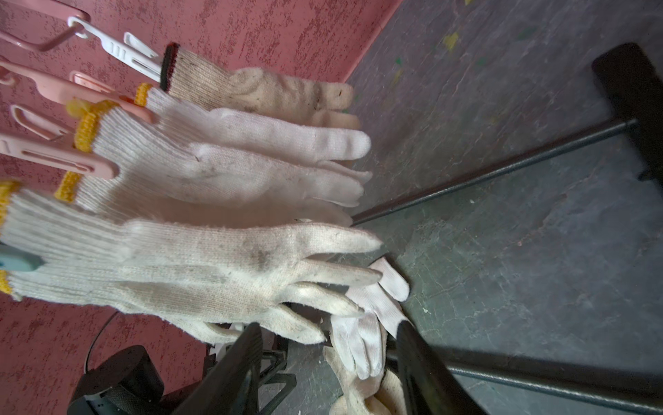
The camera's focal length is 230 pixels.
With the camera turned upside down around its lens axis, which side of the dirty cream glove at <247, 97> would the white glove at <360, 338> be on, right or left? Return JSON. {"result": "left"}
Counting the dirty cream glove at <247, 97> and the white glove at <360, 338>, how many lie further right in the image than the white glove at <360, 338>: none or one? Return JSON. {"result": "none"}
